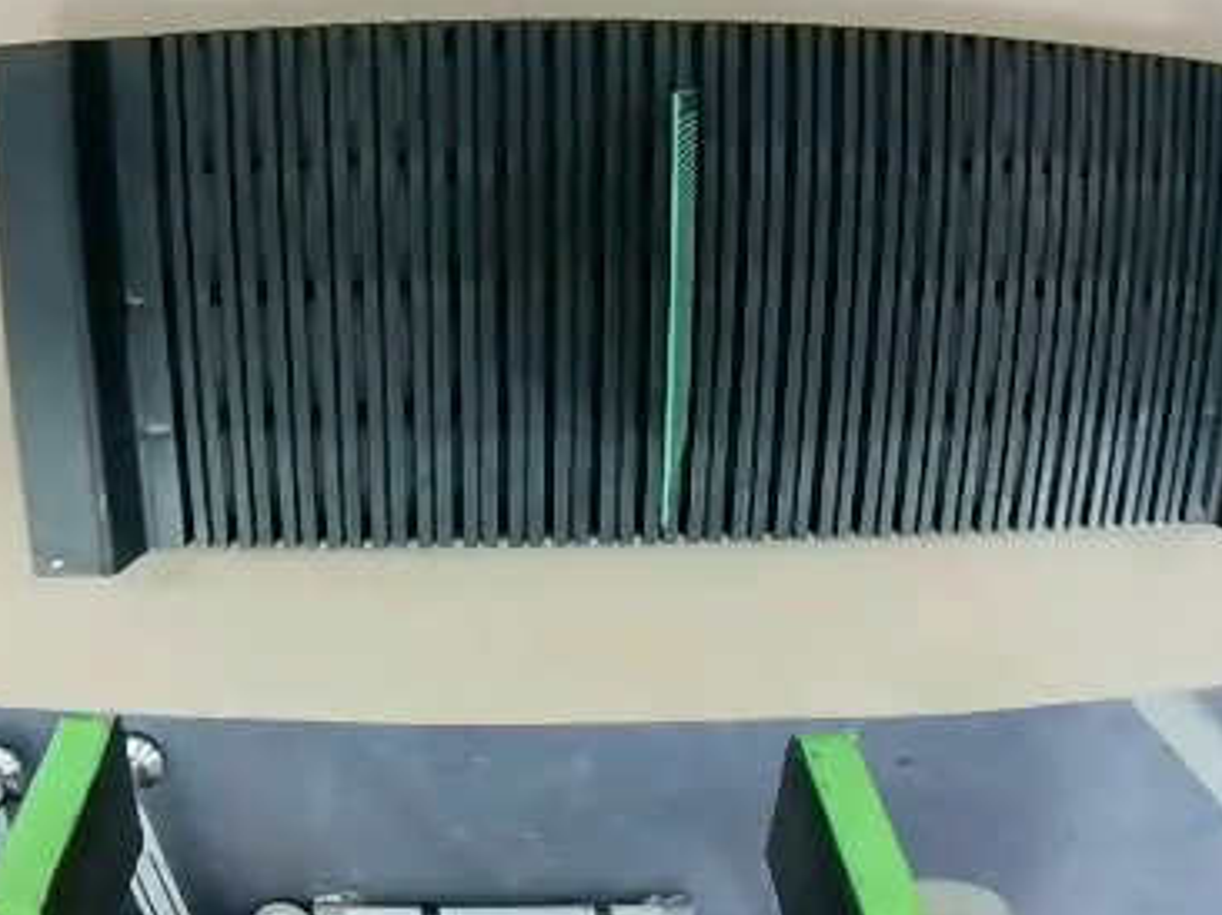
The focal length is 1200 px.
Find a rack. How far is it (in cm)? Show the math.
Position in the image: (375, 288)
Opposite edges: (667, 21), (684, 538)
Span in pixels = √((684 − 667)² + (538 − 21)²) = 517 px
True span ≈ 17.7 cm
Depth = focal length × true span / span in pixels = 1200 × 17.7 / 517 = 41.1 cm
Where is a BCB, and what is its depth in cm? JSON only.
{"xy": [679, 302], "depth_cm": 37.4}
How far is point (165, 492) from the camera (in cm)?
40.8
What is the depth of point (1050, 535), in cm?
43.2
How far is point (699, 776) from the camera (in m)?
1.512
